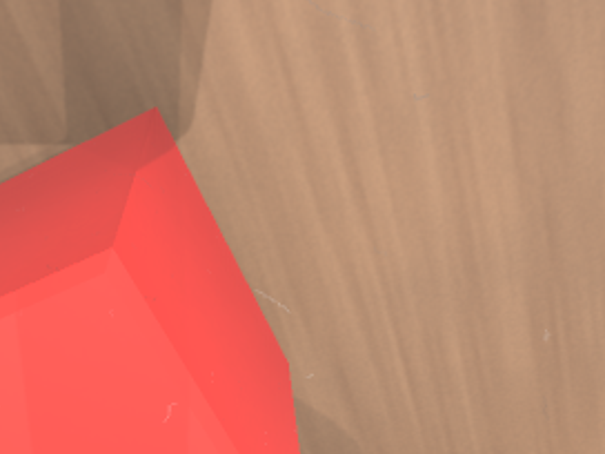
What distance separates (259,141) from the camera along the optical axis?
3.98 inches

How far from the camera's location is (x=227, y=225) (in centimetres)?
10.6

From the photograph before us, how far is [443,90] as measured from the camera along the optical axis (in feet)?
0.33

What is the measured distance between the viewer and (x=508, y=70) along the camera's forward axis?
101mm

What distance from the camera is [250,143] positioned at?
10.1cm

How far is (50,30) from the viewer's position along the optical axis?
93 millimetres

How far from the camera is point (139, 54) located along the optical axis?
95 mm
